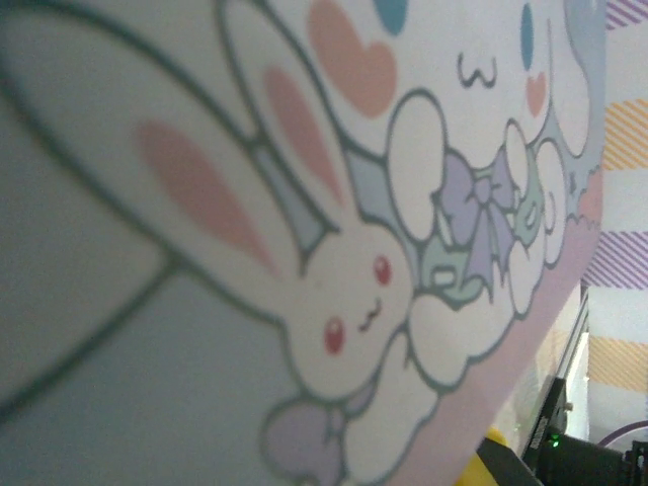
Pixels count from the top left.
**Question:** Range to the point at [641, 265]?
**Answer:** 22 inches

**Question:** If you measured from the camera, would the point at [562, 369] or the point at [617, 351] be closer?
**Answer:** the point at [562, 369]

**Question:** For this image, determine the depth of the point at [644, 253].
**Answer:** 22 inches

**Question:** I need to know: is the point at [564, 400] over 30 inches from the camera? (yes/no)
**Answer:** no

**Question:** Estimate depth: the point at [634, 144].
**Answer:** 20 inches

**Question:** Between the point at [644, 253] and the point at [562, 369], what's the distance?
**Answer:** 9 inches

